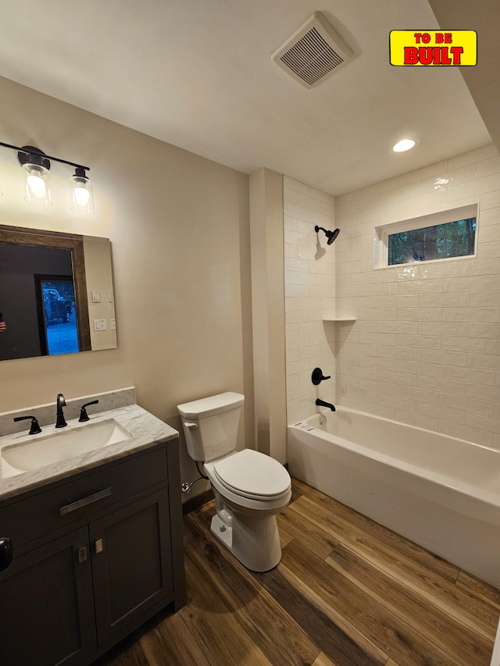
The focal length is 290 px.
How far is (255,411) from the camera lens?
7.90 ft

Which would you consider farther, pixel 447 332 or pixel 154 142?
pixel 447 332

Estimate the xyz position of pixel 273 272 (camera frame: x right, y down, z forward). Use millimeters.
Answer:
(189, -483, 2266)

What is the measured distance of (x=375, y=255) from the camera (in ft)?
8.36

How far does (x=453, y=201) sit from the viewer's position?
6.79 ft

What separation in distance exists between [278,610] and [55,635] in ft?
3.06

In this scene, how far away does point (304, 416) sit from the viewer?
260 cm

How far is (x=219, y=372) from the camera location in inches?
85.0

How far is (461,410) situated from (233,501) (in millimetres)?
1784

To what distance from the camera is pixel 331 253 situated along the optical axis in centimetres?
280

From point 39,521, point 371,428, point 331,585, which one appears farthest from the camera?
point 371,428

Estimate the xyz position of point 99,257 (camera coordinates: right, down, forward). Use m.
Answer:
(-0.83, -0.42, 1.58)

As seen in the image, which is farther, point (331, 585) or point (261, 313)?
point (261, 313)

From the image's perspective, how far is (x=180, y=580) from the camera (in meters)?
1.37

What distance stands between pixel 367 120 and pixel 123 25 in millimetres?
1279

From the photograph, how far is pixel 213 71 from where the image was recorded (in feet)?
4.24

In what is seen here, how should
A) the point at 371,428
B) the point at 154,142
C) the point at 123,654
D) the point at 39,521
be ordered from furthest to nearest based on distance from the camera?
the point at 371,428 > the point at 154,142 > the point at 123,654 > the point at 39,521

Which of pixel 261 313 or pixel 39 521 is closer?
pixel 39 521

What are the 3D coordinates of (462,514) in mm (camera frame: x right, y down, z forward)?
(1147, 984, 1545)

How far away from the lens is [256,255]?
7.44 ft

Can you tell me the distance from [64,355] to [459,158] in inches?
112

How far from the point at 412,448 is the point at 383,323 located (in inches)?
41.6

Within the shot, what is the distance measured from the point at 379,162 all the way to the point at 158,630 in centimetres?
306
